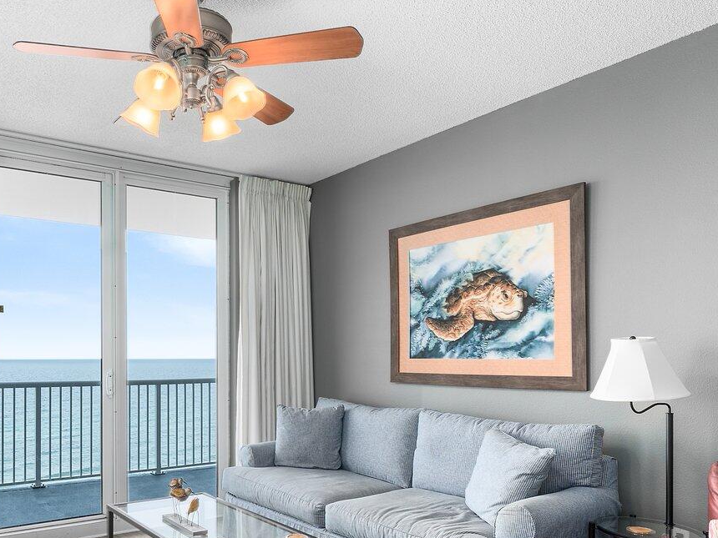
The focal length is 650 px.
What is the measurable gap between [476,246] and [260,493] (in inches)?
74.6

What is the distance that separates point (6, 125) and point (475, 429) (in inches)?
123

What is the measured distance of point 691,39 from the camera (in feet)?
11.0

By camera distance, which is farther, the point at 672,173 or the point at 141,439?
the point at 141,439

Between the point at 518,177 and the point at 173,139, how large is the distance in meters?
2.01

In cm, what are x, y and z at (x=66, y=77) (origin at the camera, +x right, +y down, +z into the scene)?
(-144, -92, 309)

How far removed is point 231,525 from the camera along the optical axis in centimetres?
276

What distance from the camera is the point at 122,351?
4021 mm

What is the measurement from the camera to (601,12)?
303 centimetres

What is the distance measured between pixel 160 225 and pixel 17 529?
7.54 ft

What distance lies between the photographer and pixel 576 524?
2.85 metres

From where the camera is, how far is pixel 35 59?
2.88 m

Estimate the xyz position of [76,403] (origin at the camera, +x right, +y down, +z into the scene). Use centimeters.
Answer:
(-230, 108, 482)

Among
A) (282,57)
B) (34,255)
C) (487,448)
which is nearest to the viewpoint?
(282,57)

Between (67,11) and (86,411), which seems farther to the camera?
(86,411)

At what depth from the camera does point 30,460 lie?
4.62 meters

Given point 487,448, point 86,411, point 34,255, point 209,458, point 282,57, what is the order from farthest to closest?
point 209,458 → point 86,411 → point 34,255 → point 487,448 → point 282,57

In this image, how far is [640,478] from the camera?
3.27 m

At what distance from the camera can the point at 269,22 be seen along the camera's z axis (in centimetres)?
277

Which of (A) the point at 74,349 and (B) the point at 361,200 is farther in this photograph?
(B) the point at 361,200

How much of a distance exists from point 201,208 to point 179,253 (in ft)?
1.27

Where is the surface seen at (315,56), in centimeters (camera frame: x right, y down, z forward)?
(-19, -72, 243)

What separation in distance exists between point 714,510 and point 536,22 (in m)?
1.98
